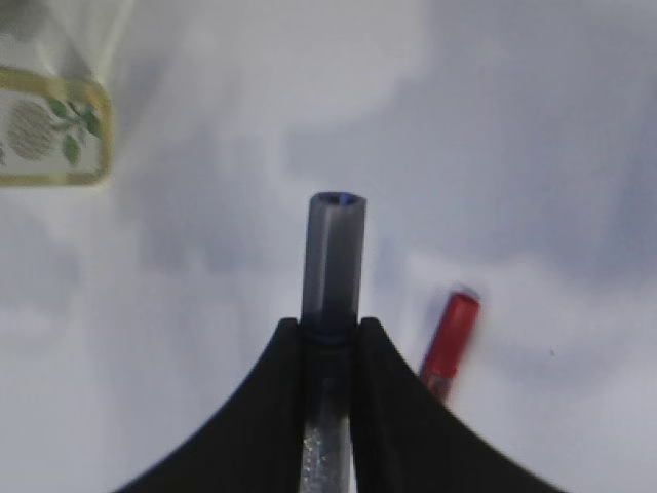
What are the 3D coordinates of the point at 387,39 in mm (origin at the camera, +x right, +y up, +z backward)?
(24, 79, -212)

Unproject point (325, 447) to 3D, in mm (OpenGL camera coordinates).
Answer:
(-1, -48, -110)

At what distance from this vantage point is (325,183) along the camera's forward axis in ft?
0.776

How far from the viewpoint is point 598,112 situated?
0.180 metres

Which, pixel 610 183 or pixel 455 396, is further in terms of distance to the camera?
pixel 455 396

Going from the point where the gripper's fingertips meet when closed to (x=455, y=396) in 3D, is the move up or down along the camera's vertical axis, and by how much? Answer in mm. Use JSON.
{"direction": "down", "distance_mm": 48}

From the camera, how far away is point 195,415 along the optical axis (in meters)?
0.297

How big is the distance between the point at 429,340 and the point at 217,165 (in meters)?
0.140

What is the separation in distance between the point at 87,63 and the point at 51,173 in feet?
0.248

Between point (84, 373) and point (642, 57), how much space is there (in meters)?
0.357

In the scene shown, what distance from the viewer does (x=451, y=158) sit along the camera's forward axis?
208mm

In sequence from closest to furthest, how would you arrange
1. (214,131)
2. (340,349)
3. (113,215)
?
1. (340,349)
2. (214,131)
3. (113,215)

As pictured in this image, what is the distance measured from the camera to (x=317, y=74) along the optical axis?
0.758 feet

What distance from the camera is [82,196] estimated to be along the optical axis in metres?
0.322

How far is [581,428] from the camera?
0.643 ft

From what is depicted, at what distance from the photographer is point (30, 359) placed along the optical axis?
0.371 m

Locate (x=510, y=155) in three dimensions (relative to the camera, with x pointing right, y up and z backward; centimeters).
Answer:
(7.0, 2.8, -19.6)

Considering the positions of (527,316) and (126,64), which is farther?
(126,64)

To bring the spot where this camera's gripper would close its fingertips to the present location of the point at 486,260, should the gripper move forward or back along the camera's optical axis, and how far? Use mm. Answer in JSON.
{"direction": "forward", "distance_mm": 85}

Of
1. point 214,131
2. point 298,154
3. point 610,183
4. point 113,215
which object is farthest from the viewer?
point 113,215

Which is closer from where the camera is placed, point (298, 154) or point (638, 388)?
point (638, 388)

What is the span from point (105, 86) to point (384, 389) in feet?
0.919

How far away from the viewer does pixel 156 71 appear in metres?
0.279

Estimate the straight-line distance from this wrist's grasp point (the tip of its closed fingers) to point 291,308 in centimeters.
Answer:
13.7

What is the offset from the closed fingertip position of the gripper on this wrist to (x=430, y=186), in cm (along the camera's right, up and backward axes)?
(4.3, 4.2, -9.2)

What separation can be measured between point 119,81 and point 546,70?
0.753 ft

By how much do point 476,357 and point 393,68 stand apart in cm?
12.7
